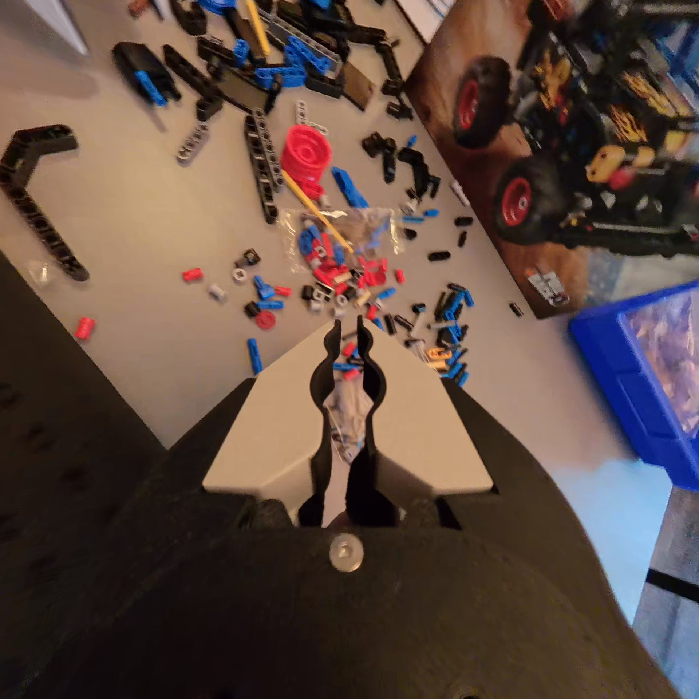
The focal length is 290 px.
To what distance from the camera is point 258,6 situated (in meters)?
0.22

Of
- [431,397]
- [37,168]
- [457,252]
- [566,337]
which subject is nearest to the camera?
[431,397]

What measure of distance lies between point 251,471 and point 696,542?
9.380 ft

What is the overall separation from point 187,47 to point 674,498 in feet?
8.98

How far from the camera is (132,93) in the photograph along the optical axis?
0.559ft

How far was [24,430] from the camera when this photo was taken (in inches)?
4.53

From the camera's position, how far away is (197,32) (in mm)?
191

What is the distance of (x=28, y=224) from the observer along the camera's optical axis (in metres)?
0.14

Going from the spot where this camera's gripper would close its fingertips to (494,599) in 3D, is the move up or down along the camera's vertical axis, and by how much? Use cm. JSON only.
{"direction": "down", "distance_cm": 5.3}

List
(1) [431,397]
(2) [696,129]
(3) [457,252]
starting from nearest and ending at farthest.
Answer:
(1) [431,397] < (2) [696,129] < (3) [457,252]

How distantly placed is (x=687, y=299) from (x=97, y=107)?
44.7 cm

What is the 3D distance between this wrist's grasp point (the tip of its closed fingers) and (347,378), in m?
0.05

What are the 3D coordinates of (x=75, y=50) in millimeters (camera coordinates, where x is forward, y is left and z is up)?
(161, 150, 164)

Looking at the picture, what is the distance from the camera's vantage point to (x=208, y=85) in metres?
0.19

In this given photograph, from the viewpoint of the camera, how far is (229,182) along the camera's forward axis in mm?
187

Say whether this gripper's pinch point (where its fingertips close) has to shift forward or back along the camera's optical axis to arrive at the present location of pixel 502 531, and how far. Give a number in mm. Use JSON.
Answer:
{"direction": "back", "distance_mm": 96}

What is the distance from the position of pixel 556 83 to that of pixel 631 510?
0.40 meters

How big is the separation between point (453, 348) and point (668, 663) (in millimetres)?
2472

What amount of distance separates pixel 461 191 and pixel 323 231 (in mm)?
156

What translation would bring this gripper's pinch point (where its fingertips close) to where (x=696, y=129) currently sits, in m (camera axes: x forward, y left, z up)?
(0.015, -0.198, 0.111)

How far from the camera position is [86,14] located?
16.6cm

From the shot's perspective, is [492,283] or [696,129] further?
[492,283]

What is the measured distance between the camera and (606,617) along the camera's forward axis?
0.150 ft

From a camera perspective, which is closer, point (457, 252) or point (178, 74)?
point (178, 74)

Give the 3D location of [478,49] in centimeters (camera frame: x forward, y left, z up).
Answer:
(21.7, -9.6, 22.3)

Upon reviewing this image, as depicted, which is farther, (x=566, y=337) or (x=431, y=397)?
(x=566, y=337)

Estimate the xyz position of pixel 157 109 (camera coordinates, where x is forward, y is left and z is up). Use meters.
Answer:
(0.175, 0.115, 0.143)
